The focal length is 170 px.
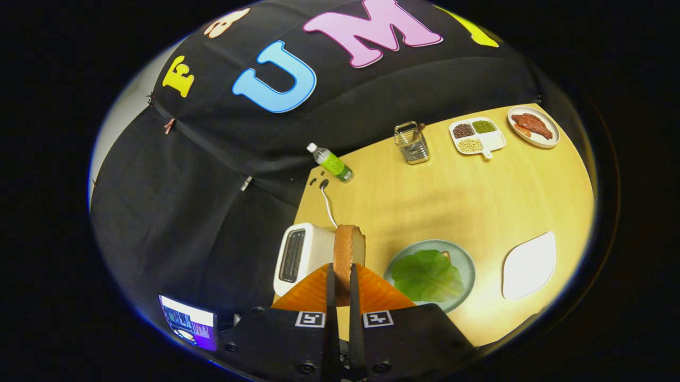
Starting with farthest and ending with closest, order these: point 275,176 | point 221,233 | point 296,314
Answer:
point 275,176, point 221,233, point 296,314

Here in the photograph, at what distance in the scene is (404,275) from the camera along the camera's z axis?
12.32 inches

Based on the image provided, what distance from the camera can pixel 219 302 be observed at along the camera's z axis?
588mm

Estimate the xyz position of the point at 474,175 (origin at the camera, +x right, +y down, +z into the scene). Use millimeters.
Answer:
(322, -63, 344)

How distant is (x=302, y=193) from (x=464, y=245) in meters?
1.01

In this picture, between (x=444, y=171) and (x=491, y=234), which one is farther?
(x=444, y=171)

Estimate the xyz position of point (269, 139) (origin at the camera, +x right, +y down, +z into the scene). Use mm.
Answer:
(-372, -329, 760)

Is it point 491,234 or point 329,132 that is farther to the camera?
point 329,132

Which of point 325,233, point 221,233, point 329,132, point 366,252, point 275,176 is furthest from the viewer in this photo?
point 275,176

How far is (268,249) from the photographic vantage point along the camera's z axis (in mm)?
930

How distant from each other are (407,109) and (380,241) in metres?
0.52

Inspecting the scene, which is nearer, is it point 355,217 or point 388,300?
point 388,300

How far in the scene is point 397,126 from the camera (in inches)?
18.92

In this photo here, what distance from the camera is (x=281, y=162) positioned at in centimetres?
92.6

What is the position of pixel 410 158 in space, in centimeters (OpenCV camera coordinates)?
(19.5, -13.2, 47.9)

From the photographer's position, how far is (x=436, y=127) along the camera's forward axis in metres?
0.50

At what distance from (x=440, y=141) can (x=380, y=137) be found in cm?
27.5

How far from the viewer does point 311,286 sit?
99mm

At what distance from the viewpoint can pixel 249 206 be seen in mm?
940

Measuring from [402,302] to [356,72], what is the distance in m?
0.62

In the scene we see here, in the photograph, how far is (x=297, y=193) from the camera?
1132mm

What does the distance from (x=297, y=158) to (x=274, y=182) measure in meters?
0.29

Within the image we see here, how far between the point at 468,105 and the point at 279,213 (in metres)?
1.19
